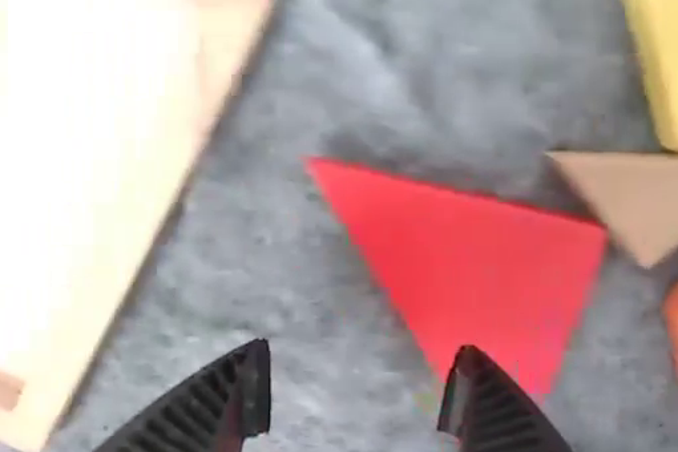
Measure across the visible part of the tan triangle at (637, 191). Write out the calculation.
Physical size ≈ 2.3 cm
Opposite edges: (636, 259), (639, 153)
Apparent size = √((639 − 636)² + (259 − 153)²) = 106 px
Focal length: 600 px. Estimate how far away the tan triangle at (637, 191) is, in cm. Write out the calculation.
Distance = focal length × physical size / apparent size = 600 × 2.3 / 106 = 13.0 cm
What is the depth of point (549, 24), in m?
0.13
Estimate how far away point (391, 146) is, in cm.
13.4
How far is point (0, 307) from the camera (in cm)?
14.6
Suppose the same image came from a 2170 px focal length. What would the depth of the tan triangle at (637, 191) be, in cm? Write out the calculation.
Distance = focal length × physical size / apparent size = 2170 × 2.3 / 106 = 47.1 cm
